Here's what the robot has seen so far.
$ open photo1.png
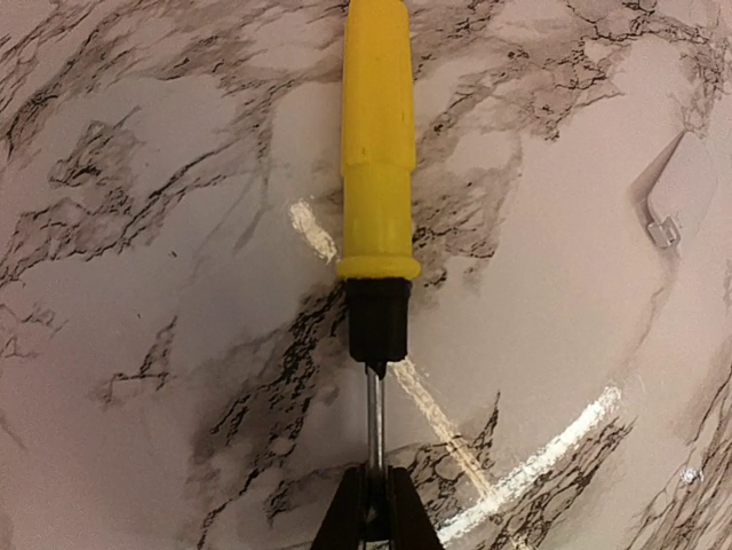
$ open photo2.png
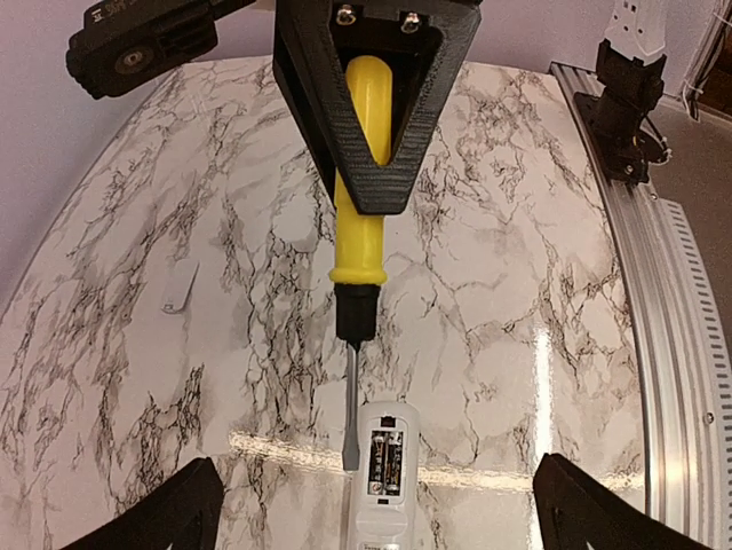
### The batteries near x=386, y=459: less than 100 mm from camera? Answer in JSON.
{"answer": false}

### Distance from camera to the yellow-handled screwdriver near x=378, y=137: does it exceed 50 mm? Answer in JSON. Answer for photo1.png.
{"answer": true}

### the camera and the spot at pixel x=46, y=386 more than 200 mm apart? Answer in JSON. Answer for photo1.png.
{"answer": false}

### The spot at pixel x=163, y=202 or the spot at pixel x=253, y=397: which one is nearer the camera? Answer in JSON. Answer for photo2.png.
{"answer": "spot at pixel x=253, y=397"}

